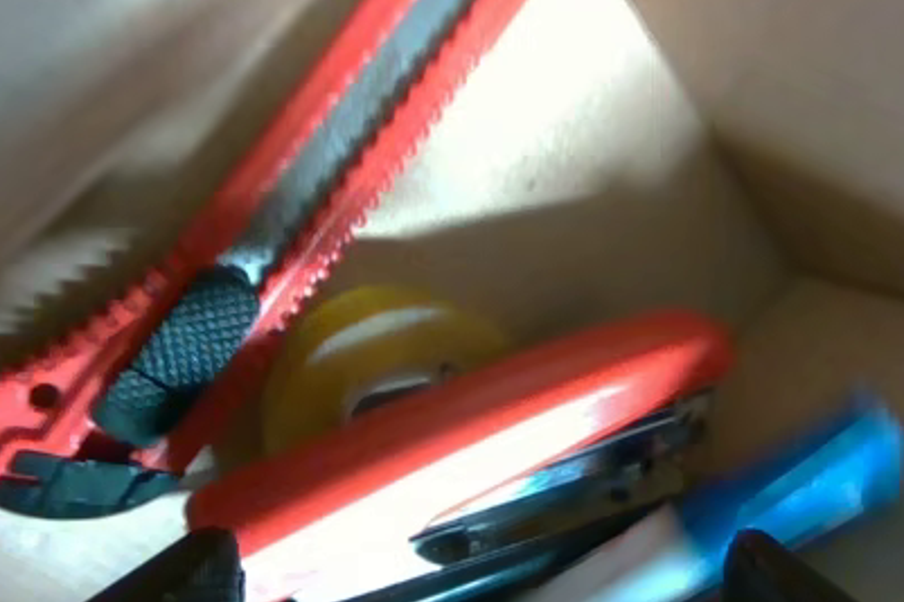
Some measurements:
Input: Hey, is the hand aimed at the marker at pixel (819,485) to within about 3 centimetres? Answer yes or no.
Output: no
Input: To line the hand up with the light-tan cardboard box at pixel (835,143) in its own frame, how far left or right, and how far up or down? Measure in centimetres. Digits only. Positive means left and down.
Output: -7.1, -3.9
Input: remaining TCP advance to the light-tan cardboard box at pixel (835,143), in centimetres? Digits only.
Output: 6.9
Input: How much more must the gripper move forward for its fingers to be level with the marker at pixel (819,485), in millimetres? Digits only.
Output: 30
